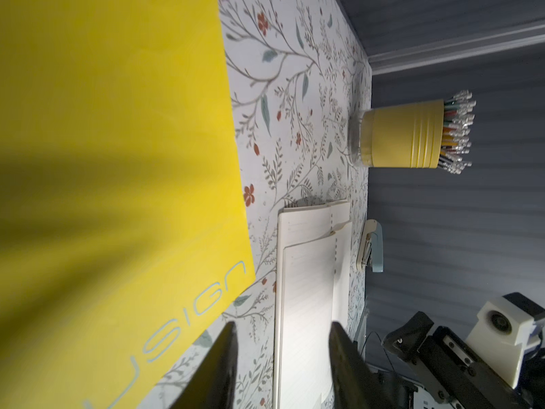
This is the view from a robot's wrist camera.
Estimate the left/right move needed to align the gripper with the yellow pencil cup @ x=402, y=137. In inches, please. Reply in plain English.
Lining my fingers up with the yellow pencil cup @ x=402, y=137 takes a sideways move of 8.4 inches to the right.
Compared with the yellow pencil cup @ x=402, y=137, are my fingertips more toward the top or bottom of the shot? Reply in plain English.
The fingertips are nearer the bottom of the shot than the yellow pencil cup @ x=402, y=137.
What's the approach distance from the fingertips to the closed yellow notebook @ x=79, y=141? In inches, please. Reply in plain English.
The approach depth from the fingertips to the closed yellow notebook @ x=79, y=141 is about 0.7 inches.
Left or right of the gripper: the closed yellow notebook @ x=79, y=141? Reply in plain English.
Compared with the jaws, the closed yellow notebook @ x=79, y=141 is off to the left.
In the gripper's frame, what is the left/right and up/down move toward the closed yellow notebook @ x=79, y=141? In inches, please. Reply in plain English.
Aligning the claw with the closed yellow notebook @ x=79, y=141 in the tool frame takes 2.8 inches to the left and 2.8 inches up.
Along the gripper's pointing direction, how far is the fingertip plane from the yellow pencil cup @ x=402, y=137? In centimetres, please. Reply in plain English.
For the fingertips to be even with the yellow pencil cup @ x=402, y=137, the arm must advance 35.5 centimetres.
